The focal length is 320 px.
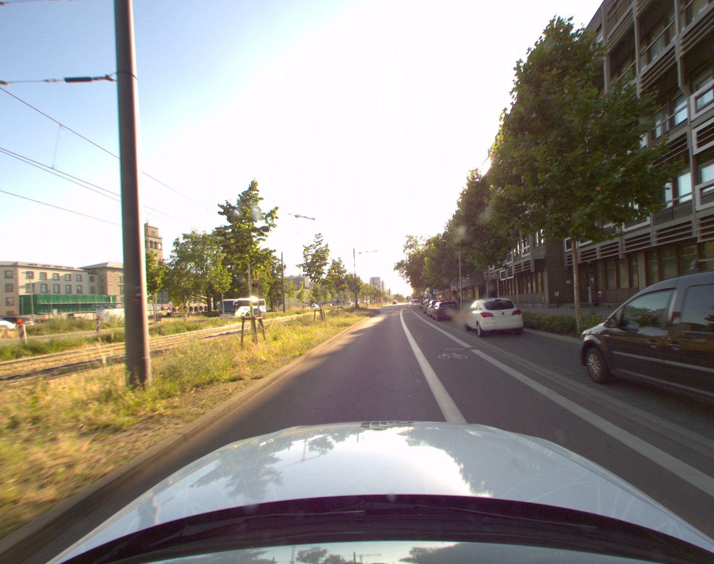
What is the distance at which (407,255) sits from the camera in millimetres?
74974

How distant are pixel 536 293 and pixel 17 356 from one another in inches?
1295

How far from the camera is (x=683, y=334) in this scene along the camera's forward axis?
11.6ft

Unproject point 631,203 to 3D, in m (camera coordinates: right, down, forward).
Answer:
(8.28, -2.33, 9.20)

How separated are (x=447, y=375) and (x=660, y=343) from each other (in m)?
3.46

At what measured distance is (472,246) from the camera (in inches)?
791

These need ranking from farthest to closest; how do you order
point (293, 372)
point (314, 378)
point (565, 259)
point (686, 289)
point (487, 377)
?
point (565, 259) > point (293, 372) > point (314, 378) > point (487, 377) > point (686, 289)

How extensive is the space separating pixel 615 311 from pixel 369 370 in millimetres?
4807

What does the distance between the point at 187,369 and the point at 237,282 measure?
68.8 meters

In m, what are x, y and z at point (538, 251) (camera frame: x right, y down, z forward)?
(16.09, -2.63, 27.46)

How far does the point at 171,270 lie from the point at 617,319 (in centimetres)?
8982

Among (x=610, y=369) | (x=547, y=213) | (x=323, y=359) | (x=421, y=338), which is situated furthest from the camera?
(x=421, y=338)

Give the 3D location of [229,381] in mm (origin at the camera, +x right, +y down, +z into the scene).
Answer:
(-2467, 1920, 6427)

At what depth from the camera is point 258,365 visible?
762 cm

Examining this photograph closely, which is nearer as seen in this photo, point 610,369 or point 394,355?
point 610,369

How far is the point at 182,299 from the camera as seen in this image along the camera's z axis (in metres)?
78.4

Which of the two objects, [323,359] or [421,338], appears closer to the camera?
[323,359]

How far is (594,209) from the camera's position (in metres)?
8.78

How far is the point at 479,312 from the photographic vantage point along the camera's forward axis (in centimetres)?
1231

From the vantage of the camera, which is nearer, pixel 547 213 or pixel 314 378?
pixel 314 378

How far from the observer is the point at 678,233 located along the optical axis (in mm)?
14486

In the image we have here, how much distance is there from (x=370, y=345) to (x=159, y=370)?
6.62 meters

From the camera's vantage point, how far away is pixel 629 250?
17.7 meters
